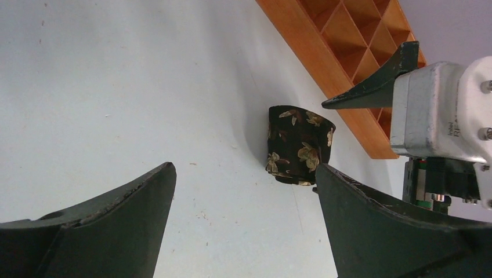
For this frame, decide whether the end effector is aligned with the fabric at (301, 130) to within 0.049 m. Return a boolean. False
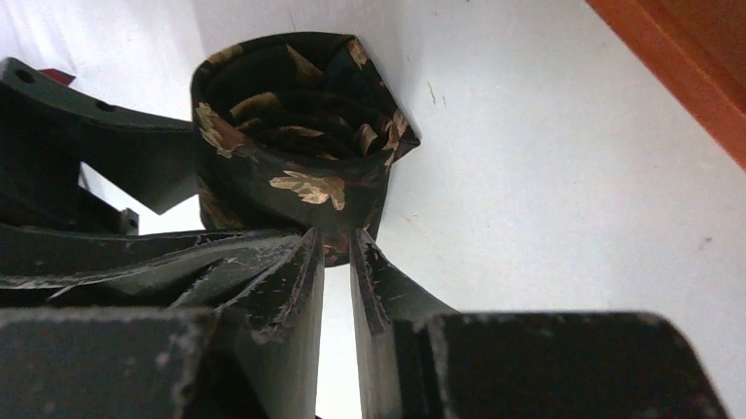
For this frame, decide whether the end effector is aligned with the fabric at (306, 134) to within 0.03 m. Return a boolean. True
